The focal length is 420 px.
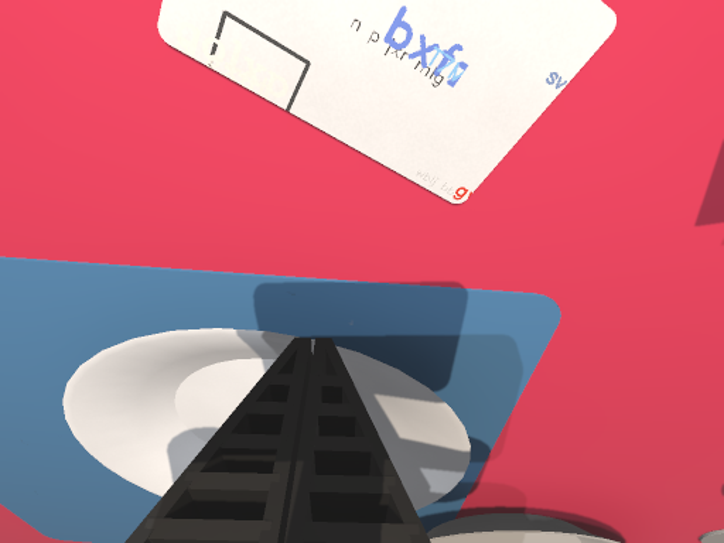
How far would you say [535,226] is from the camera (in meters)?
0.123

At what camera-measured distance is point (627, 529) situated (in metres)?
0.275

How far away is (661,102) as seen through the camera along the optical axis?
9.9 centimetres

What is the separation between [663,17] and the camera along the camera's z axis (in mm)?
88

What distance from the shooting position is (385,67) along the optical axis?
0.096m

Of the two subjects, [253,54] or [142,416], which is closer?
[253,54]

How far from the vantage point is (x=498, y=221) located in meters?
0.123

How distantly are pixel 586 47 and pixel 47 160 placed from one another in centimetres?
14.1

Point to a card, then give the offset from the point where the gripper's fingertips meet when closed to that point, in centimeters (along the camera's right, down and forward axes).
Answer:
(400, 71), offset (2.2, -6.7, -1.4)

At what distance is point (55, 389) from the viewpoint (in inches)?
7.69

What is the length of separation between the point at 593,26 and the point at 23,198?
0.521ft

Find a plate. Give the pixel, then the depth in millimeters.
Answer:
(207, 375), 174 millimeters

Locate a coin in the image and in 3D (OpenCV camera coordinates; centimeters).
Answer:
(713, 536), at (22.7, 17.1, 27.0)

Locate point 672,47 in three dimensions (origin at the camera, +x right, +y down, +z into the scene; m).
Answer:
(0.068, -0.049, 0.091)

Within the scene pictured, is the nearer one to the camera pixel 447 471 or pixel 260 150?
pixel 260 150

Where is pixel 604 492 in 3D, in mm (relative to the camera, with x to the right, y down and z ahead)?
(139, 127, 240)

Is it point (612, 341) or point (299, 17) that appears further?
point (612, 341)

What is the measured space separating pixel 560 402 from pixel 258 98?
0.558 feet

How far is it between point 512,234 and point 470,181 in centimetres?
2.4

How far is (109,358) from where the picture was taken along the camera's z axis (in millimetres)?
142
